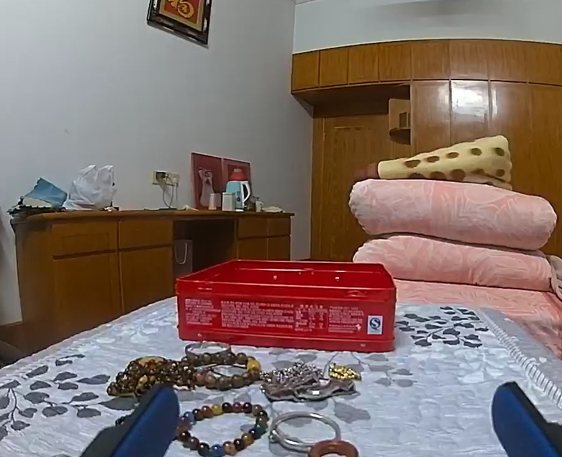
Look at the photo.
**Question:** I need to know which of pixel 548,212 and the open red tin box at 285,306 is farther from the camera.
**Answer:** Pixel 548,212.

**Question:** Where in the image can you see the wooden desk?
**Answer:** 148,254

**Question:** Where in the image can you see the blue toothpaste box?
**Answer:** No blue toothpaste box in this image.

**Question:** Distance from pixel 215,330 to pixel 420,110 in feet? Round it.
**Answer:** Approximately 11 feet.

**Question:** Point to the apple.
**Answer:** Not visible.

